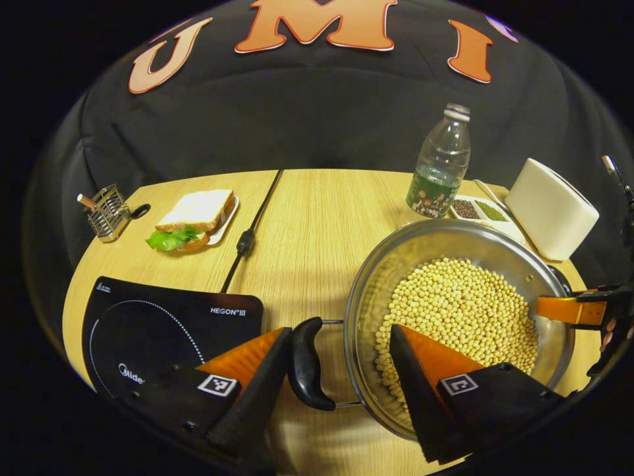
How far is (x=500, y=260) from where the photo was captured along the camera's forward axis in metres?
0.19

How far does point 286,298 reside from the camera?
22.9 cm

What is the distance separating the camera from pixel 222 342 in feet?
0.46

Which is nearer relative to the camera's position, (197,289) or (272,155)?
(197,289)

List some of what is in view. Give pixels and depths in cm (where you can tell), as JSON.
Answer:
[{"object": "small wire holder", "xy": [105, 211]}, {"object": "black induction cooktop", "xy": [165, 324]}, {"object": "plate", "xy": [225, 223], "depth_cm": 31.2}, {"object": "steel pot", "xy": [376, 291], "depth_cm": 18.8}]

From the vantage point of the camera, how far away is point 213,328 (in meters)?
0.15

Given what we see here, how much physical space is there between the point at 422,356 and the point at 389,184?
0.40 meters

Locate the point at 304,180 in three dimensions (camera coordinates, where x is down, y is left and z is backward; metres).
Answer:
(-0.138, 0.029, -0.430)

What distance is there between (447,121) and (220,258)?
0.35 m

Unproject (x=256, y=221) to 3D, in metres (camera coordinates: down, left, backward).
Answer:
(-0.029, 0.093, -0.315)

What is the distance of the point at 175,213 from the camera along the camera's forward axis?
0.945 ft

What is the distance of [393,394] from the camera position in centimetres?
12.2

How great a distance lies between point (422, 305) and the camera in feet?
0.63

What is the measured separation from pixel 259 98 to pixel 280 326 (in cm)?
45.1

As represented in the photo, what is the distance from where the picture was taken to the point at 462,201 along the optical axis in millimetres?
353

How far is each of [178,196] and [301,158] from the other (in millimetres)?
307

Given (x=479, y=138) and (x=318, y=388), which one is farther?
(x=479, y=138)

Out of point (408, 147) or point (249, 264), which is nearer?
point (249, 264)
